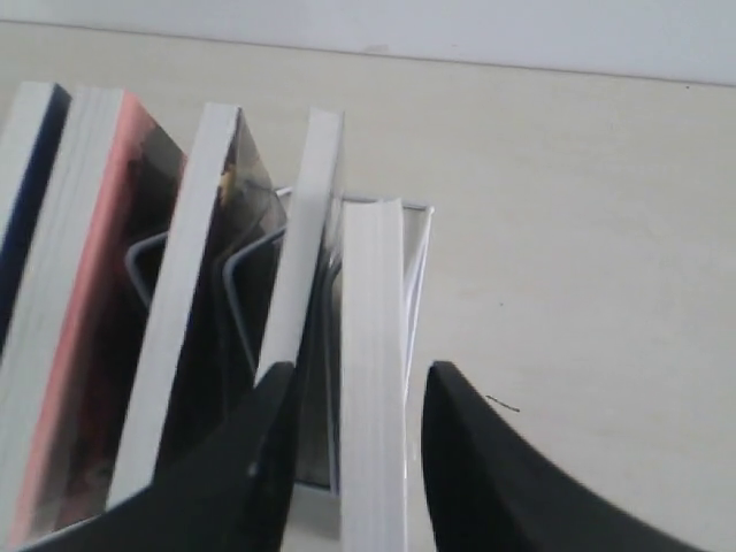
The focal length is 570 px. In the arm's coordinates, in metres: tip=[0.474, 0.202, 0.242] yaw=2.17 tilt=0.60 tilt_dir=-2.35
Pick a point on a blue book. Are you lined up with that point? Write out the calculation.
Blue book: at (29, 173)
Going straight down, the gripper lands at: (378, 399)
Offset right in the picture ≈ -0.118 m
Offset up in the picture ≈ 0.071 m
Picture right, in the arm's axes = (cos(yaw), sin(yaw)) = (cos(2.17), sin(2.17)) = (-0.564, 0.826)
Picture up, in the arm's axes = (-sin(yaw), cos(yaw)) = (-0.826, -0.564)
Move = offset right * picture right + offset up * picture up = -0.118 * (-0.564, 0.826) + 0.071 * (-0.826, -0.564) = (0.008, -0.138) m
New position = tip + move = (0.474, 0.202) + (0.008, -0.138) = (0.482, 0.064) m
Length of the move = sqrt(0.008^2 + (-0.138)^2) = 0.138 m
Lined up (within 0.02 m)? 0.138 >= 0.02, so no
